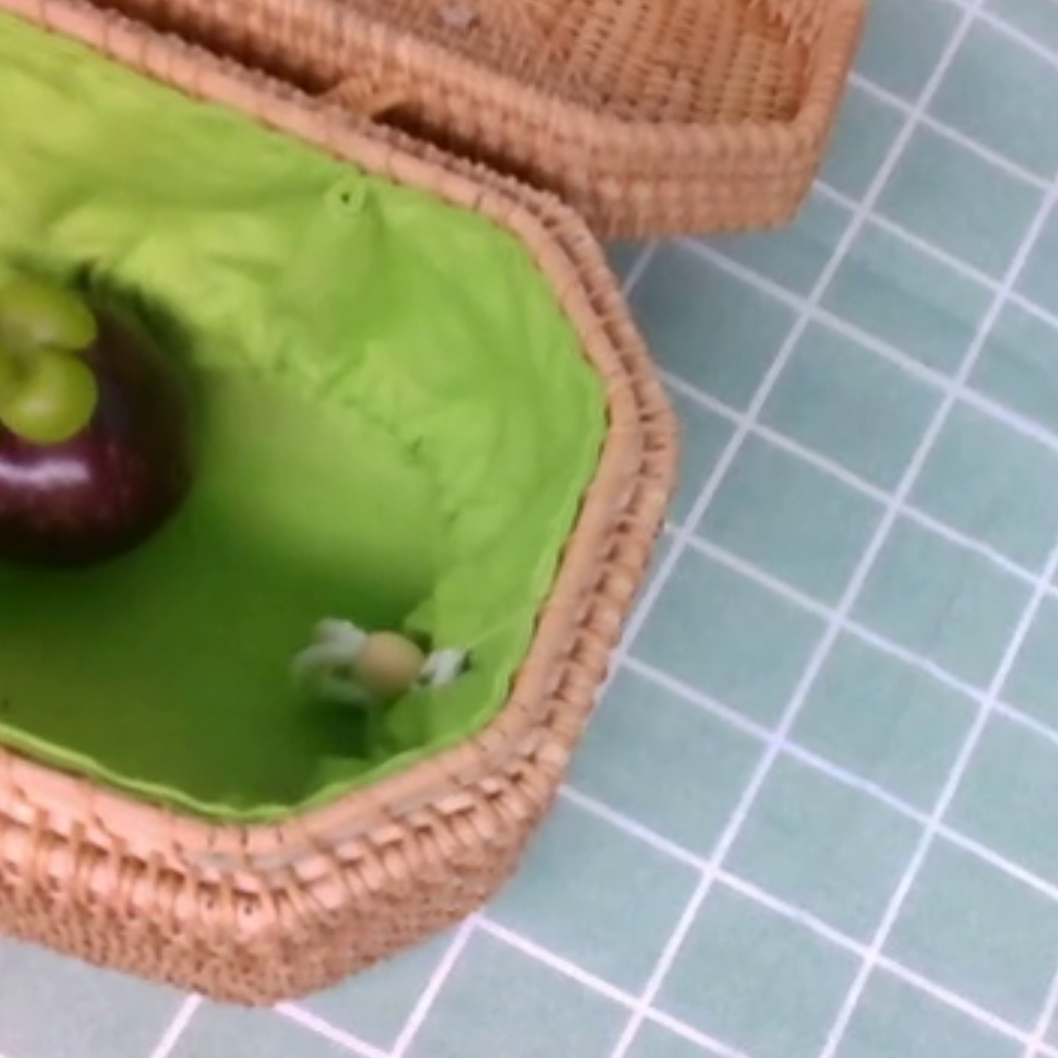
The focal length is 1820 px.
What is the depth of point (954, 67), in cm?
57.2
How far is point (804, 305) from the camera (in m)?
0.536
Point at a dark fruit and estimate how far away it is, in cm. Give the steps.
Pixel: (37, 416)
Opposite edges: (13, 556), (76, 293)
Span in the image = sqrt((76 - 13)^2 + (556 - 293)^2) = 270 px
Actual span: about 6.3 cm
Distance from the camera = focal length * actual span / span in the image = 1820 * 6.3 / 270 = 42.5 cm
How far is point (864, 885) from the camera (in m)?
0.486
